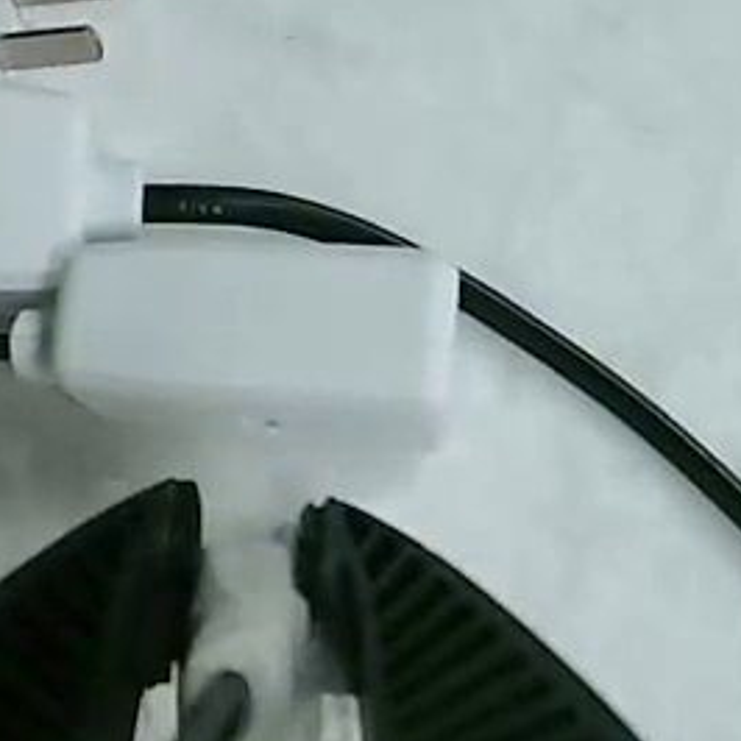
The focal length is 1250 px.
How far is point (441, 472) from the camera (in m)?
0.17
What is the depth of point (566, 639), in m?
0.17
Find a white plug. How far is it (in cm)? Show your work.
Pixel: (190, 330)
Opposite edges: (19, 316), (452, 350)
Size in pixels = sqrt((452 - 19)^2 + (350 - 316)^2) = 434 px
True size: about 5.6 cm
Depth = focal length * true size / size in pixels = 1250 * 5.6 / 434 = 16.1 cm
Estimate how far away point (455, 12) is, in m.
0.19
